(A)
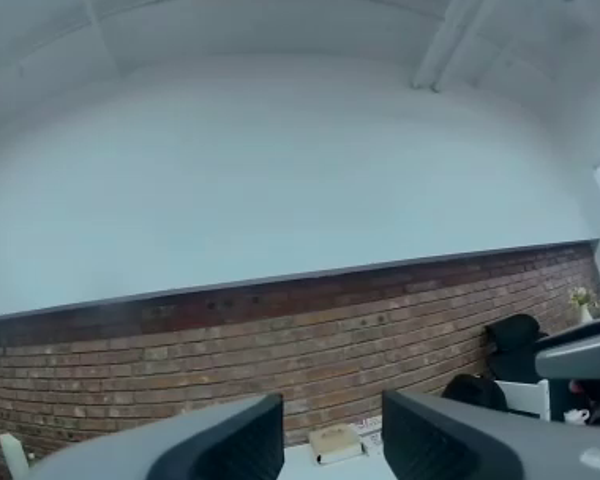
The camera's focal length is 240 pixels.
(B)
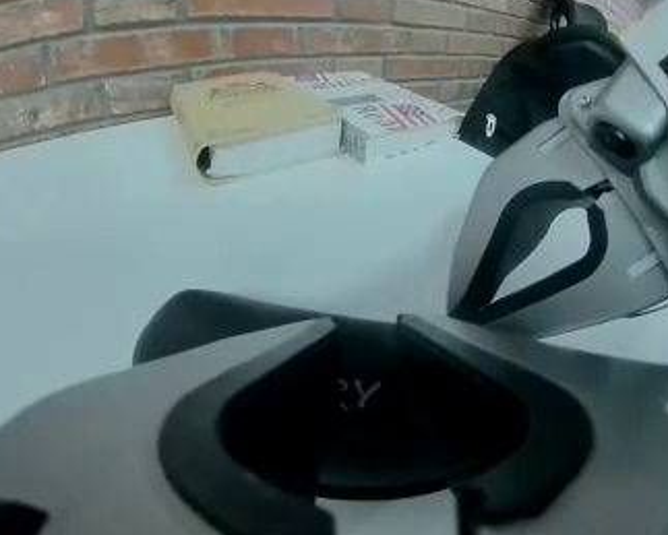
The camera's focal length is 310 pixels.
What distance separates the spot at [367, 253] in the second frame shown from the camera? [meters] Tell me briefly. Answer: It's about 0.24 m away.
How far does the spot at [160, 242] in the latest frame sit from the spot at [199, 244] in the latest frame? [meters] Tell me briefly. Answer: Approximately 0.03 m.
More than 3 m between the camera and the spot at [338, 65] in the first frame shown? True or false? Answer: false
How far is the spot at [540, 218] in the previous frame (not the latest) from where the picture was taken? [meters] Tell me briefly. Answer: It's about 1.18 m away.
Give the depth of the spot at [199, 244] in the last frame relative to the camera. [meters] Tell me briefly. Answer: Approximately 0.23 m.
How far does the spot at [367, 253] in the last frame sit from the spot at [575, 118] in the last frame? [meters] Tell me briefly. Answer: Roughly 0.17 m in a straight line.
